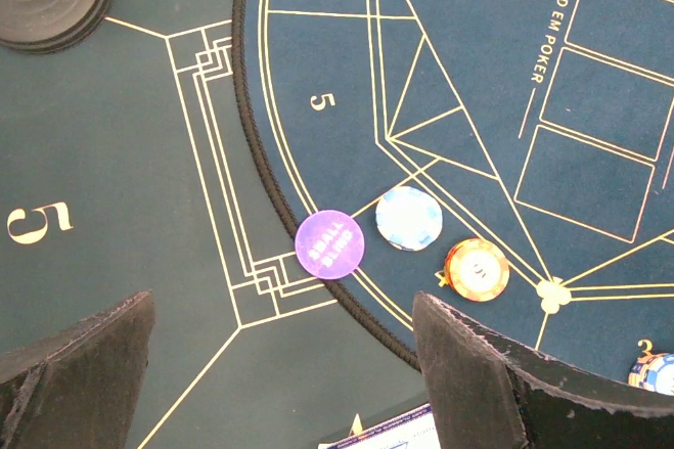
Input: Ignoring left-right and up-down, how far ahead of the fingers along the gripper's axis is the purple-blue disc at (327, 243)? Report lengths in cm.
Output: 11.2
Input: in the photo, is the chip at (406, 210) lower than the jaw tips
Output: No
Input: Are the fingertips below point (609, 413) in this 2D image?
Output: No
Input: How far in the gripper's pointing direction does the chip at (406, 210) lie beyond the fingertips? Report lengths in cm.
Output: 12.5
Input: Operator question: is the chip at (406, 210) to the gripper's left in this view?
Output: No
